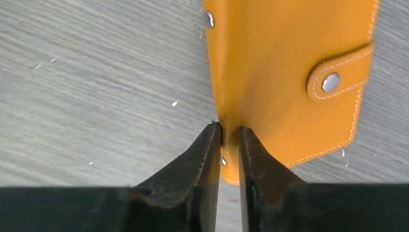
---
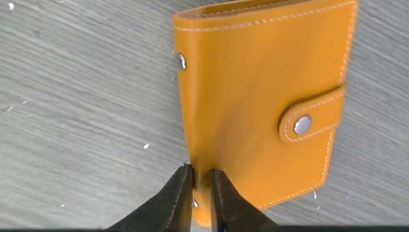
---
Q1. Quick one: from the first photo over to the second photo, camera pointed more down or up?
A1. up

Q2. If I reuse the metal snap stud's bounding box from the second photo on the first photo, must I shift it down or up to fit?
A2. up

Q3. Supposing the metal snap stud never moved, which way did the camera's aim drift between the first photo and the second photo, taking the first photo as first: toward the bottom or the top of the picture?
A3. the top

